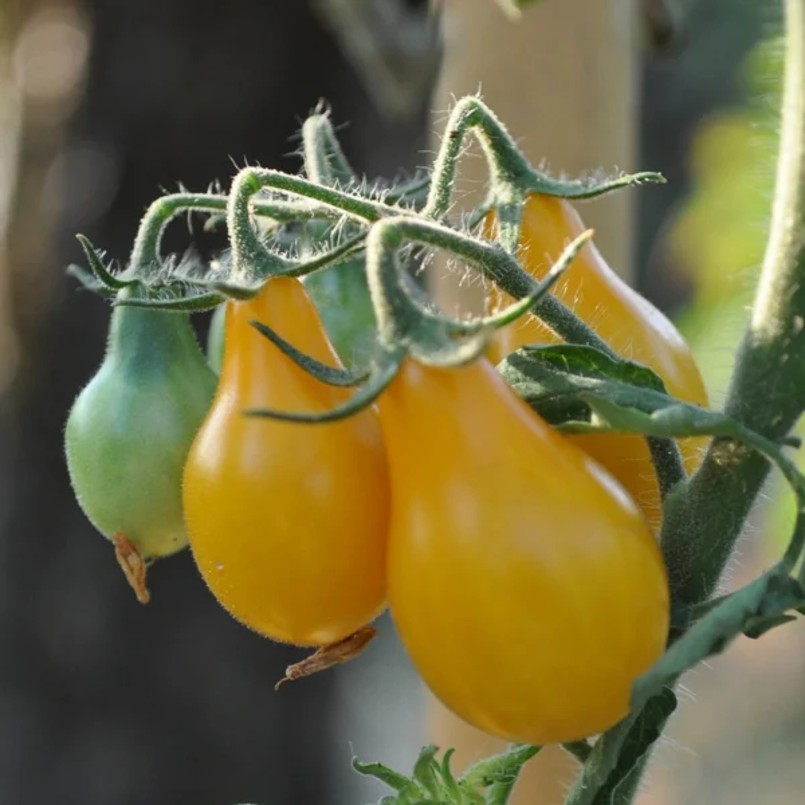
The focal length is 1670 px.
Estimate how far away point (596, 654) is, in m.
0.187
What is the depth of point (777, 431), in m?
0.200
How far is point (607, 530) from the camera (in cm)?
18.7
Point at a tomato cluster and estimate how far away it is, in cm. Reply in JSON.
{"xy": [416, 502], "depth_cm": 19.1}
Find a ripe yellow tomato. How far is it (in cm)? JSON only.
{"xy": [514, 561], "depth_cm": 18.4}
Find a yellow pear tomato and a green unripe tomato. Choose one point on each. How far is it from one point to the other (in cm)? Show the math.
Yellow pear tomato: pixel (286, 485), depth: about 19.9 cm
Green unripe tomato: pixel (138, 430), depth: about 22.8 cm
Offset in the image plane: about 2.3 cm
Depth offset = 22.8 - 19.9 = 2.9 cm
Distance = sqrt(offset in the image plane^2 + depth offset^2) = sqrt(2.3^2 + 2.9^2) = 3.7 cm
